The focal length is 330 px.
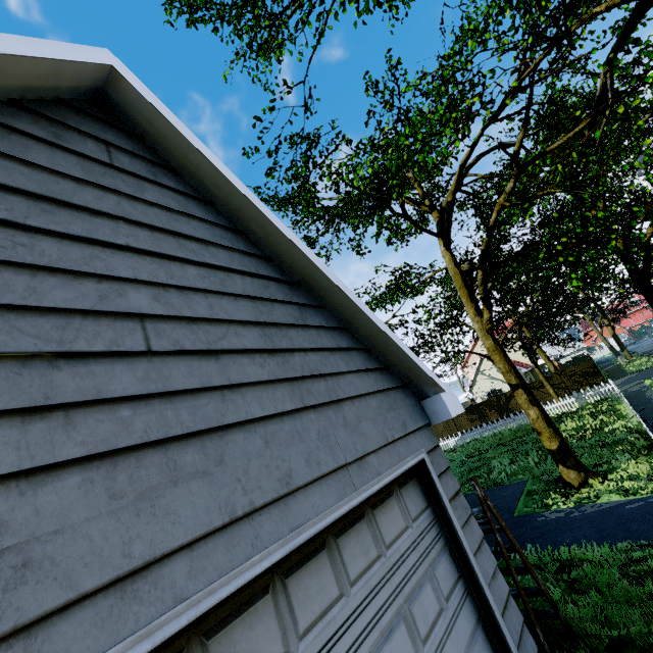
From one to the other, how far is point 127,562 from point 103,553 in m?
0.10

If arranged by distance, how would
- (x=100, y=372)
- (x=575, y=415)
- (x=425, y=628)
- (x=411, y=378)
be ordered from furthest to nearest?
1. (x=575, y=415)
2. (x=411, y=378)
3. (x=425, y=628)
4. (x=100, y=372)

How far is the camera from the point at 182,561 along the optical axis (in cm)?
147

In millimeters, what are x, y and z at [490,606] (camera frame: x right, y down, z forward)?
(1475, 2523, 2941)

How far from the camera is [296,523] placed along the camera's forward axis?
6.44 feet

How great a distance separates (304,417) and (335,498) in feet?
1.94

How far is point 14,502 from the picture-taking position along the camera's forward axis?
121cm

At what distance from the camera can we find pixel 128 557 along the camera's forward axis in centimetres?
134

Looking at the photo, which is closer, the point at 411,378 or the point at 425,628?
the point at 425,628

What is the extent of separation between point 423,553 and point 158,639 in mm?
2308

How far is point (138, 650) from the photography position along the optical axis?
1.22 m

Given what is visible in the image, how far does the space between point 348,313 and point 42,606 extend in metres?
2.89

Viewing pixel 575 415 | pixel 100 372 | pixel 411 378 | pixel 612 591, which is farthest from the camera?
pixel 575 415

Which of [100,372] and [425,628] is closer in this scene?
[100,372]

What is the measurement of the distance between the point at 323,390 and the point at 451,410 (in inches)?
72.1

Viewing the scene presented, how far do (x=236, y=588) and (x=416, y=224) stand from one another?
11835 millimetres

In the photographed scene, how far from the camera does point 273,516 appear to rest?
1891 millimetres

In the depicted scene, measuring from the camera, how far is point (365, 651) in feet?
6.62

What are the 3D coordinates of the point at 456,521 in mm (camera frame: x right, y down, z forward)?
(1278, 1919, 3207)

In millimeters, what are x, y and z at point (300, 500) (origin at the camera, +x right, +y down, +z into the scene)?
(-165, 1104, 2072)

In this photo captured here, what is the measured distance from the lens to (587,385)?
1161 inches

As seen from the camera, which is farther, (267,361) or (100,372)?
(267,361)

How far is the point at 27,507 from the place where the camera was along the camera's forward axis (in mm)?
1225
